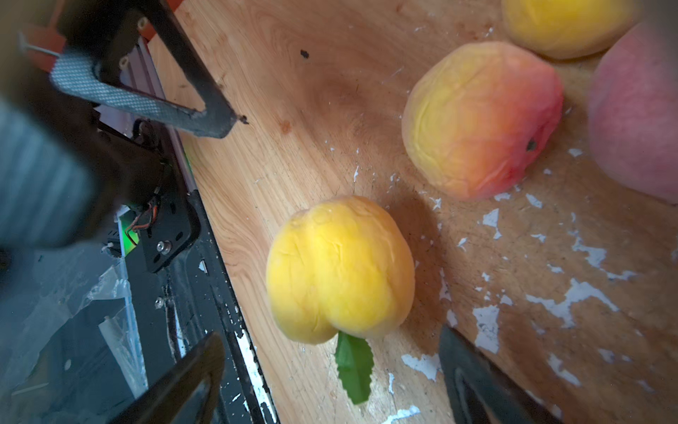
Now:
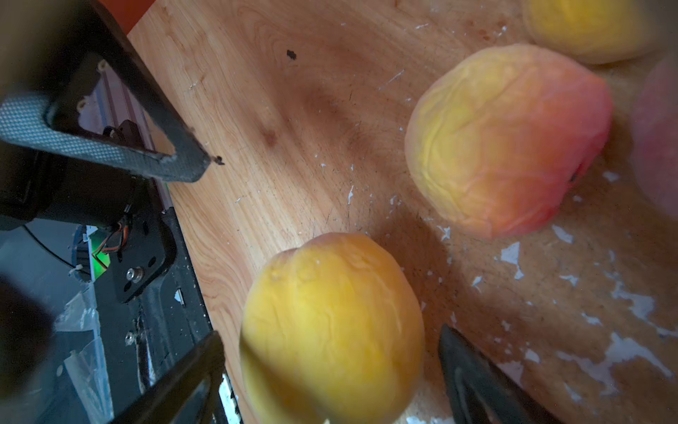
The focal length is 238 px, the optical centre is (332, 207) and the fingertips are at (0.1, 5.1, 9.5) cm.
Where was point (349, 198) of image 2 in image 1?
[354, 176]
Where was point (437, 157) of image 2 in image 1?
[425, 130]
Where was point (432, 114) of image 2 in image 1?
[422, 96]
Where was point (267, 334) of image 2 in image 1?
[290, 263]
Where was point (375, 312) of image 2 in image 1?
[374, 244]
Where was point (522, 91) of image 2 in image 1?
[488, 76]
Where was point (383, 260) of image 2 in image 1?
[381, 212]
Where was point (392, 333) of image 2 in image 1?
[387, 260]
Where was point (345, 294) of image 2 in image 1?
[351, 231]
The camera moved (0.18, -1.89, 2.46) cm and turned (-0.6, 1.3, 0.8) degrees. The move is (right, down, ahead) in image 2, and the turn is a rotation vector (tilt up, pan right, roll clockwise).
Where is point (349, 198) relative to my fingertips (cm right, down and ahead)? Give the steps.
Same point in image 1: (354, 176)
Lens distortion: small, but non-square pixels can throw off triangulation
Depth by eye ≈ 16.3 cm
Right of the camera = (x - centre x) × depth / focal length = (349 - 332) × 16.3 / 238 = 1.2 cm
Down from the camera = (y - centre y) × depth / focal length = (198 - 207) × 16.3 / 238 = -0.6 cm
From the fingertips = (right, down, depth) - fingertips = (1.2, -0.6, 16.3) - (0.1, 5.1, 9.5) = (1.1, -5.7, 6.8) cm
Would the fingertips close on that exact spot? no
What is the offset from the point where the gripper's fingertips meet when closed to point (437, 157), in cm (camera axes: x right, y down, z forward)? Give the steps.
Same point in image 1: (425, 130)
Lens distortion: small, but non-square pixels can throw off triangulation
Depth by eye ≈ 9.2 cm
Right of the camera = (x - centre x) × depth / focal length = (437 - 332) × 9.2 / 238 = 4.1 cm
Down from the camera = (y - centre y) × depth / focal length = (157 - 207) × 9.2 / 238 = -1.9 cm
From the fingertips = (right, down, depth) - fingertips = (4.1, -1.9, 9.2) - (0.1, 5.1, 9.5) = (4.0, -7.0, -0.3) cm
Would the fingertips close on that exact spot? no
